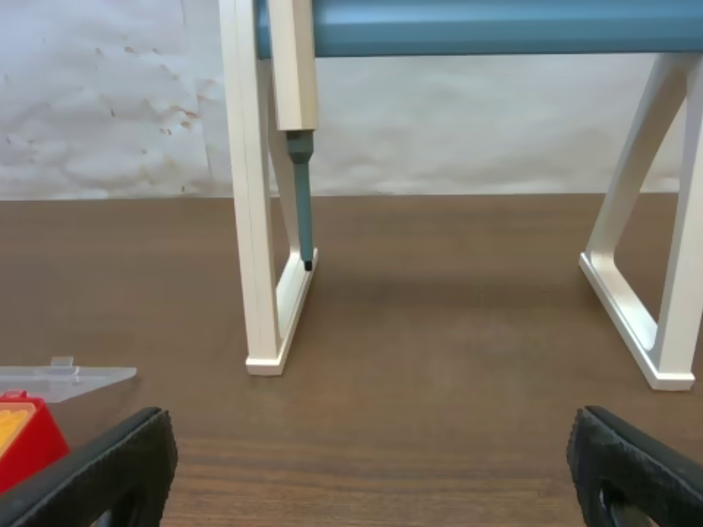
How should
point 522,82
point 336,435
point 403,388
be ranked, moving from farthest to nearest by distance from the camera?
1. point 522,82
2. point 403,388
3. point 336,435

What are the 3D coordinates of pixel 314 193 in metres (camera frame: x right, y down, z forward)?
(-0.049, -0.093, 0.645)

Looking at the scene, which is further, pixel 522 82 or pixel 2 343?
pixel 522 82

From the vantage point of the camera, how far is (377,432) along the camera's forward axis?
307mm

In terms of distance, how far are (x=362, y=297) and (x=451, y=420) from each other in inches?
6.08

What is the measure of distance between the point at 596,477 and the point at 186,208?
1.996ft

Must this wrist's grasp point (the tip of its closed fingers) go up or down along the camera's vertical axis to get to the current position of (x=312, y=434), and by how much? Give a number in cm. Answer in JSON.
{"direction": "down", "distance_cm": 7.9}

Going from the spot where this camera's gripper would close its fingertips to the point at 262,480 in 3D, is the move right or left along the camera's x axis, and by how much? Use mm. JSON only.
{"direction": "left", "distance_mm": 56}

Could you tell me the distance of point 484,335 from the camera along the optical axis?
38.4cm

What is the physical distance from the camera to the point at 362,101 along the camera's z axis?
1.930 feet

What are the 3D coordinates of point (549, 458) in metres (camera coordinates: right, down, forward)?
(0.120, 0.118, 0.283)

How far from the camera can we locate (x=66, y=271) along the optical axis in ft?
1.641

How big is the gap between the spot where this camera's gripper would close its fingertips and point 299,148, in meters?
0.205

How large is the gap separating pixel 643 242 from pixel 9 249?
695 mm

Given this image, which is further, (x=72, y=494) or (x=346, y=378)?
(x=346, y=378)

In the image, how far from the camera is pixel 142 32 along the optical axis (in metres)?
0.566

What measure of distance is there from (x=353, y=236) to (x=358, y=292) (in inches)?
4.38

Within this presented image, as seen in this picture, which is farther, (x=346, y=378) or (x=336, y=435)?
(x=346, y=378)

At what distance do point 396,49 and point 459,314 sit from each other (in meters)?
0.224

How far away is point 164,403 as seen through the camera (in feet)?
1.106

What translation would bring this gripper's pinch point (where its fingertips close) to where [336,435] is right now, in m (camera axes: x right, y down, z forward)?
(-0.014, 0.079, 0.208)

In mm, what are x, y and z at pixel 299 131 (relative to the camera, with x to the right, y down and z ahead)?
(-29, -75, 272)

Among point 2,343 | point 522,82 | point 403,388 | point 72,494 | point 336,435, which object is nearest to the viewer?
point 72,494

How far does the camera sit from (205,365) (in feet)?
1.211

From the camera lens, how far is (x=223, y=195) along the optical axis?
0.652m

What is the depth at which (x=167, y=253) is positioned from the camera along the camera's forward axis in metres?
0.522

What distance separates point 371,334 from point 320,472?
0.131 meters
